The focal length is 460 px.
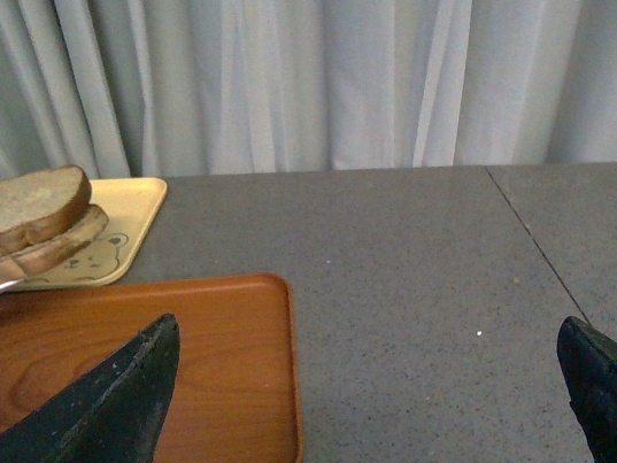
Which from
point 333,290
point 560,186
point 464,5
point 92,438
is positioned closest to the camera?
point 92,438

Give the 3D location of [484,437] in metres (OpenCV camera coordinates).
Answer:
(0.128, 0.150, 0.327)

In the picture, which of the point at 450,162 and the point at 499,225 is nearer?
the point at 499,225

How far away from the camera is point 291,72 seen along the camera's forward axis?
61.4cm

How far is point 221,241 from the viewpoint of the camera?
547 millimetres

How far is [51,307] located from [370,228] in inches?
13.88

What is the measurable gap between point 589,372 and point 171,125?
2.148 feet

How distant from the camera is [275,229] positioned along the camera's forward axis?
22.21 inches

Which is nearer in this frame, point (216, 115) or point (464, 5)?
point (464, 5)

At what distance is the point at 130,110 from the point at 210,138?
0.382ft

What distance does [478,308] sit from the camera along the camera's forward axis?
434 mm

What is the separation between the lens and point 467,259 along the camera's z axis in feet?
1.637

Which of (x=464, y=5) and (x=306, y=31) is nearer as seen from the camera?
(x=464, y=5)

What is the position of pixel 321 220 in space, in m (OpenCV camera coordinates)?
(0.016, -0.015, 0.578)

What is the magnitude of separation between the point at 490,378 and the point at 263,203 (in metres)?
0.361

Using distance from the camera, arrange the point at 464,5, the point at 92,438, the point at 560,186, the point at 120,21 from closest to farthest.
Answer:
1. the point at 92,438
2. the point at 464,5
3. the point at 120,21
4. the point at 560,186

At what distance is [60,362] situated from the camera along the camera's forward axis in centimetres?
40.5

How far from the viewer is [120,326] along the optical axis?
0.436 meters

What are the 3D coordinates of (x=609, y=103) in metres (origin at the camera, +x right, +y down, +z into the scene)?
(0.424, -0.180, 0.617)

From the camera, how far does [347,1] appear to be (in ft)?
1.774

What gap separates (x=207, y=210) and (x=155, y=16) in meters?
0.251

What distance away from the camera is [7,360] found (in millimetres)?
410

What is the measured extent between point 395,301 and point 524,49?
0.373 meters
